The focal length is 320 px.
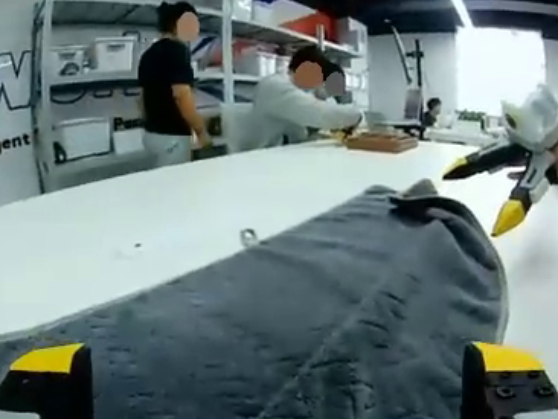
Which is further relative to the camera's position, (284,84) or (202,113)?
(202,113)

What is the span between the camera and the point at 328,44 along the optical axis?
12.496 feet

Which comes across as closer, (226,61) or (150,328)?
(150,328)

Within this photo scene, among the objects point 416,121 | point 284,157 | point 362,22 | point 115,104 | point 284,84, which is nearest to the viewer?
point 284,157

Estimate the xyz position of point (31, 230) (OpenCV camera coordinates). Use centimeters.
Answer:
(-46.3, 4.1, 47.4)

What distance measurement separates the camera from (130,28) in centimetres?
232.6

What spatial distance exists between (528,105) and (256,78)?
9.469ft

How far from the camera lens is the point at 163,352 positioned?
0.218m

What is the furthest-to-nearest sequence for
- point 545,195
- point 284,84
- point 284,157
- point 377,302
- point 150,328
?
point 284,84 > point 284,157 > point 545,195 > point 377,302 > point 150,328

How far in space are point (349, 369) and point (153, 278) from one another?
0.233 meters

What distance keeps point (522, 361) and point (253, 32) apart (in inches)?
140.22

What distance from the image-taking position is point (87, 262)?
0.366 metres

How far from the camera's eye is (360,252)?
38.3cm

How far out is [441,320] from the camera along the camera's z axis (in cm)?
24.2

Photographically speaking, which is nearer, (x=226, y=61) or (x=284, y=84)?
(x=284, y=84)

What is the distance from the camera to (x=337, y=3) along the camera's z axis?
4.411 metres

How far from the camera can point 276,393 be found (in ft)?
0.600

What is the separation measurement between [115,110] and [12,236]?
2.384m

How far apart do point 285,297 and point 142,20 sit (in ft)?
9.383

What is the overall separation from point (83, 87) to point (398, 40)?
95.99 inches

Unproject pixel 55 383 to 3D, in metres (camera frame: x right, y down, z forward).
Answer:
(-0.067, 0.053, 0.069)

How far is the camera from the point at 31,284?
11.84 inches

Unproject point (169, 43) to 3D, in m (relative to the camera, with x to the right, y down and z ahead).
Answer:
(-0.597, -0.915, 1.540)
